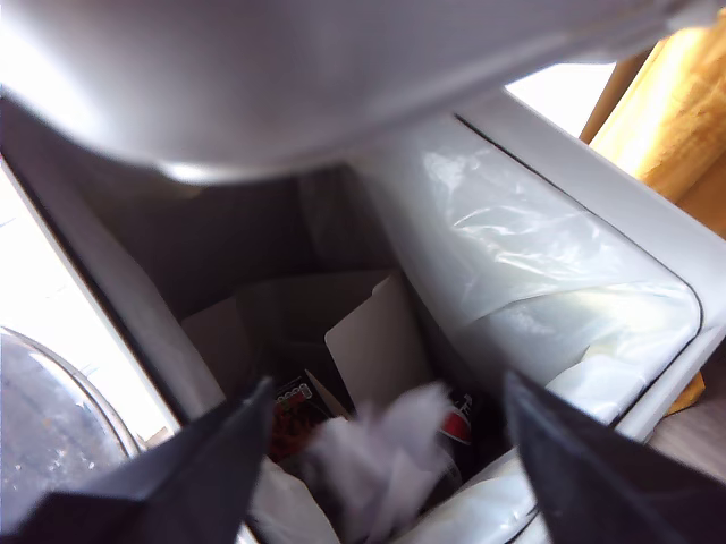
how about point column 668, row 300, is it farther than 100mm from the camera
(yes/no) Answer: Yes
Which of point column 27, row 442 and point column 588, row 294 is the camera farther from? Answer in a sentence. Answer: It's point column 588, row 294.
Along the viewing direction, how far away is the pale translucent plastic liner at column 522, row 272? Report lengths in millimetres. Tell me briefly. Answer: Depth: 311mm.
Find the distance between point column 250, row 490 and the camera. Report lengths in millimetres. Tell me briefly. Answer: Maybe 114mm.
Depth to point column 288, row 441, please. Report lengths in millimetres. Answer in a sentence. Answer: It's roughly 384mm from the lens.
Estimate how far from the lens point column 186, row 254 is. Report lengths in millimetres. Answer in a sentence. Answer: I'd say 453mm.
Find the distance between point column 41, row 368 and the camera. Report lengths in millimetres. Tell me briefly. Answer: Maybe 216mm.
